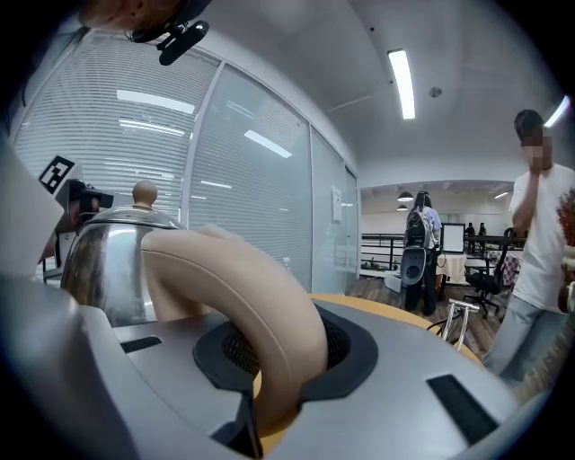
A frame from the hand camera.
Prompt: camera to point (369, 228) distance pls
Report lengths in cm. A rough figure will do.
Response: 453 cm.

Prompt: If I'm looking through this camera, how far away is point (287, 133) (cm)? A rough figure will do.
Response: 106 cm.

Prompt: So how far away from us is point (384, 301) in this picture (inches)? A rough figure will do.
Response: 69 in.

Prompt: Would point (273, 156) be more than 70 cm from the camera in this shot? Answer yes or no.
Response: Yes.

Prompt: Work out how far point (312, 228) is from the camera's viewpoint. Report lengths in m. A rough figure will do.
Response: 1.34 m.

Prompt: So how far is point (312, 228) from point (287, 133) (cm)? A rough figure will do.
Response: 93 cm.

